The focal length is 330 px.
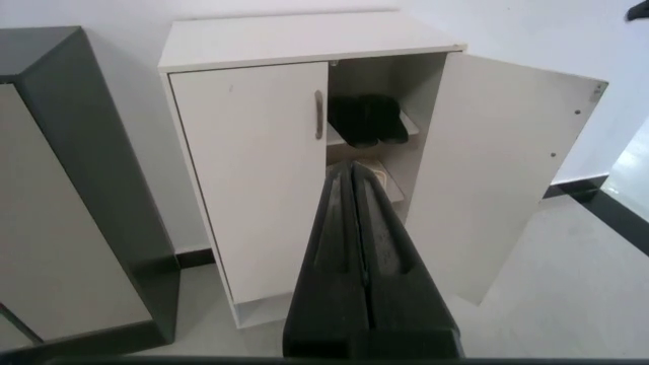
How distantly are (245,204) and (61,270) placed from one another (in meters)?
0.365

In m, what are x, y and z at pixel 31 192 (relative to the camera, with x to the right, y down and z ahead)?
(-0.441, 0.008, 0.522)

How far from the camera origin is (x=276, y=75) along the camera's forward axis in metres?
0.497

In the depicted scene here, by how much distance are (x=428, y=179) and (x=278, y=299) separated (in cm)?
55.0

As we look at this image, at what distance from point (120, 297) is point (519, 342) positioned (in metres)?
1.025

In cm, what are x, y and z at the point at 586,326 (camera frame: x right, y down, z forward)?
(78.4, 41.1, 98.2)

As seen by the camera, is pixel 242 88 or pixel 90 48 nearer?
pixel 242 88

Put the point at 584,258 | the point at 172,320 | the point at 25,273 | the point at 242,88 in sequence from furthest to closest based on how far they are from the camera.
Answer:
the point at 584,258 > the point at 172,320 > the point at 25,273 > the point at 242,88

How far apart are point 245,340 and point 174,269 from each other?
0.983 ft

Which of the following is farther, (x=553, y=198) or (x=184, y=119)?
(x=553, y=198)

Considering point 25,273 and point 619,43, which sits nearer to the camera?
point 25,273

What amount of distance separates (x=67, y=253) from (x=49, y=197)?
0.137m

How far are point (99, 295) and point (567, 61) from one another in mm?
1337

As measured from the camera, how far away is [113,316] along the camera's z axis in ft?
2.479

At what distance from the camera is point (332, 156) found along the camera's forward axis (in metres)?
0.918

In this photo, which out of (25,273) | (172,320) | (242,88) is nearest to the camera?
(242,88)

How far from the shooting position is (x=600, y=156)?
130.5 centimetres

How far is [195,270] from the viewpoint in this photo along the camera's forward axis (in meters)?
1.064

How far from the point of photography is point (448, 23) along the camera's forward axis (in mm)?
806

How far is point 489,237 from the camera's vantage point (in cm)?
69.6

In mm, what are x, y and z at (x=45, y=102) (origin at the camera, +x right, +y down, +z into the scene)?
(-384, -118, 476)

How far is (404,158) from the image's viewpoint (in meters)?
0.783

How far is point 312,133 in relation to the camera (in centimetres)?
57.6
